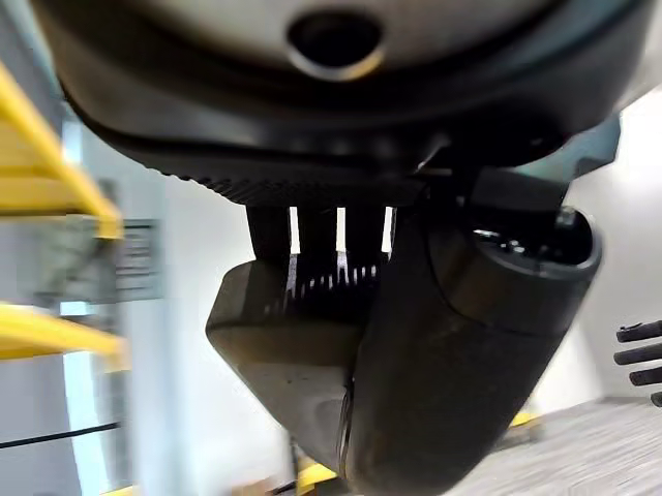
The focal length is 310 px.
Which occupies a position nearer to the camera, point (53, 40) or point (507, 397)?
point (53, 40)

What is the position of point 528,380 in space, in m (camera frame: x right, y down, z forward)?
(0.039, 0.026, 0.066)

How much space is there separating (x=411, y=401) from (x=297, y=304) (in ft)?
0.147

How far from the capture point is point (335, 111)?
51mm

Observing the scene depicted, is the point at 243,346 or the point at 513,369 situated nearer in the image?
the point at 513,369

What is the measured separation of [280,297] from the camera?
0.103m

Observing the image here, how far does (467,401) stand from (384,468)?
0.041 meters

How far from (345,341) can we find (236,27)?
0.242 feet

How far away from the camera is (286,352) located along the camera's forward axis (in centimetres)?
9.7

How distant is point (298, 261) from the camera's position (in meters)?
0.111

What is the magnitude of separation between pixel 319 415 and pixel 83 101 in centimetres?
10.2

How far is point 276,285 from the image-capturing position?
107 millimetres

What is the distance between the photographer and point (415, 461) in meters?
0.086

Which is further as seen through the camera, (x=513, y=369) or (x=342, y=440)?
(x=342, y=440)

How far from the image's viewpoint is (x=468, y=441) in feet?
0.254

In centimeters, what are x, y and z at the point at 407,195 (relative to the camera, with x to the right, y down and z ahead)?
(1.3, -1.4, 6.5)

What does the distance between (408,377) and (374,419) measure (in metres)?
0.024

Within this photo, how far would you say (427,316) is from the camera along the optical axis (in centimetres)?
6.2

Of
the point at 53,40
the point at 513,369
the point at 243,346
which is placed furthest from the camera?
the point at 243,346

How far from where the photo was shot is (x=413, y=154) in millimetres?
55

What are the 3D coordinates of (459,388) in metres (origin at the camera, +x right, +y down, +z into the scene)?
(0.025, 0.027, 0.067)

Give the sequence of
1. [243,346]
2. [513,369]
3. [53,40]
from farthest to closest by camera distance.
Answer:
1. [243,346]
2. [513,369]
3. [53,40]
